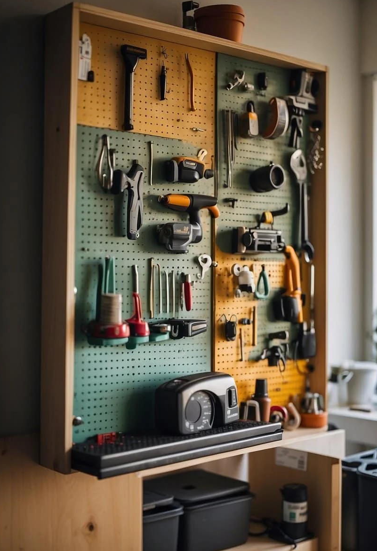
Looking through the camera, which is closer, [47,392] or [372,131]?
[47,392]

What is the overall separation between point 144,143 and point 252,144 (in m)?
0.53

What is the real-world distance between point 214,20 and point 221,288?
0.98 metres

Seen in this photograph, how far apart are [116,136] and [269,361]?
107cm

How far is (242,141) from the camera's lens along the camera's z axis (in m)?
2.64

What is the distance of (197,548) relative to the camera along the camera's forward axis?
2.45 m

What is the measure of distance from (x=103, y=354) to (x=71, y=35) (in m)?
0.98

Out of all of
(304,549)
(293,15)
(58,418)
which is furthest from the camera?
(293,15)

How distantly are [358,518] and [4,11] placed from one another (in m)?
2.25

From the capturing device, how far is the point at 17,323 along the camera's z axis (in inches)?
86.1

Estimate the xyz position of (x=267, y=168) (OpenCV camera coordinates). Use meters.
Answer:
(0.30, -0.41, 2.65)

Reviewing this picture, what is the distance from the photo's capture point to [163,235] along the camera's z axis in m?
2.35

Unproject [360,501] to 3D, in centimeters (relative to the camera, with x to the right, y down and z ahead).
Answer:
(68, 89, 274)

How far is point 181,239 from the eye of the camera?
2373mm

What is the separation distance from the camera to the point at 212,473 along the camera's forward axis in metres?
2.76

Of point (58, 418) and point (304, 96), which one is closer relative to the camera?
point (58, 418)

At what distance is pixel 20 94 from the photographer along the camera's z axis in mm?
2192

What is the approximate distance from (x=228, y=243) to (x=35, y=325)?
796 millimetres

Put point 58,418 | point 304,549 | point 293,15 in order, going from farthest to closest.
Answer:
point 293,15
point 304,549
point 58,418

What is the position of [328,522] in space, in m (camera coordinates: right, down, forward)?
(0.53, 0.94, 2.65)

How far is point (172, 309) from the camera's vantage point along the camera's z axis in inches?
95.1

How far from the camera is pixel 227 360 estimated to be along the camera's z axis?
2.60 meters
